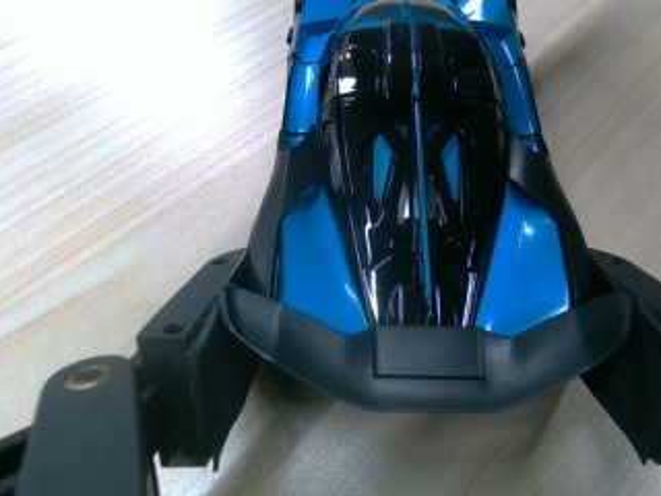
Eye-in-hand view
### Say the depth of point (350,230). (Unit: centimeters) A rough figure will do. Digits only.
8

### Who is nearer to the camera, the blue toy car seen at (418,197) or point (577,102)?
blue toy car seen at (418,197)

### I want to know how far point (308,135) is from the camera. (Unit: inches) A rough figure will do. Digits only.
4

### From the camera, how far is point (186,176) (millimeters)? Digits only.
134

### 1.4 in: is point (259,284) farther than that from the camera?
Yes.

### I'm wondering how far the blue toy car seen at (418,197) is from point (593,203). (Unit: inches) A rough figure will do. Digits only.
3

